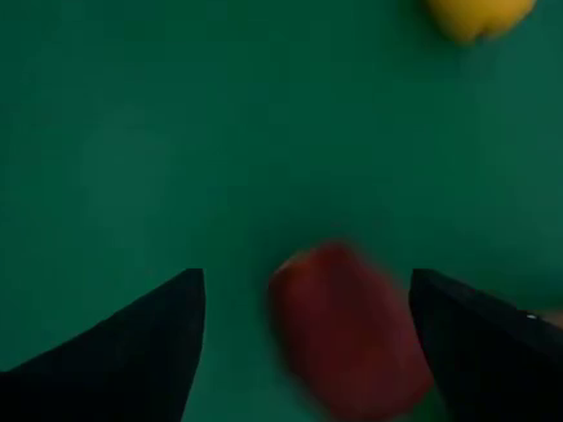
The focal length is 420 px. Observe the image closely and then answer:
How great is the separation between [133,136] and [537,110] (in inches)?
8.29

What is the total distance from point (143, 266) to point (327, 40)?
147mm

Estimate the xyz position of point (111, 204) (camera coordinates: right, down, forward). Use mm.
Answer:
(-84, -3, 207)

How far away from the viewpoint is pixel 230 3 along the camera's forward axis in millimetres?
213

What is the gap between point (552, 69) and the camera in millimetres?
227

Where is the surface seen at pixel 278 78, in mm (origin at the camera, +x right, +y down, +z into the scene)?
(-2, -67, 215)

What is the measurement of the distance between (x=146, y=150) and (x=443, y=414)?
8.02 inches

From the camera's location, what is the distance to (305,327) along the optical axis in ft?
0.57

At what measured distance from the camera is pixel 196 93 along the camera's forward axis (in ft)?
0.69

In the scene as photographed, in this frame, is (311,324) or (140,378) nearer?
(140,378)

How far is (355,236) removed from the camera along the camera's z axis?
0.22 meters

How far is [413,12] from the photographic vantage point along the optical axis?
0.22 metres

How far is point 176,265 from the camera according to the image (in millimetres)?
209

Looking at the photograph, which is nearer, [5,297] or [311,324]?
[311,324]

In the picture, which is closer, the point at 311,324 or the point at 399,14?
the point at 311,324

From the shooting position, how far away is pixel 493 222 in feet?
0.73

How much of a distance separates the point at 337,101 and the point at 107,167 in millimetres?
120
